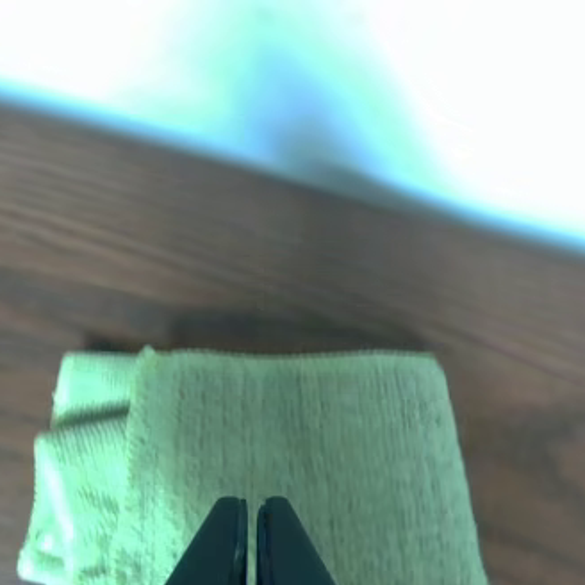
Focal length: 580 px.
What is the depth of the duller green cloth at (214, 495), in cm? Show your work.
Physical size ≈ 15.4 cm
Endpoints: (36, 495), (468, 495)
Size in the image = 468 − 36 = 432 px
Distance = focal length × physical size / size in the image = 580 × 15.4 / 432 = 20.7 cm
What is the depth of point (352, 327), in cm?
26.2
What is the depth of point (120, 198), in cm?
27.1
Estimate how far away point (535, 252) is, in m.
0.286
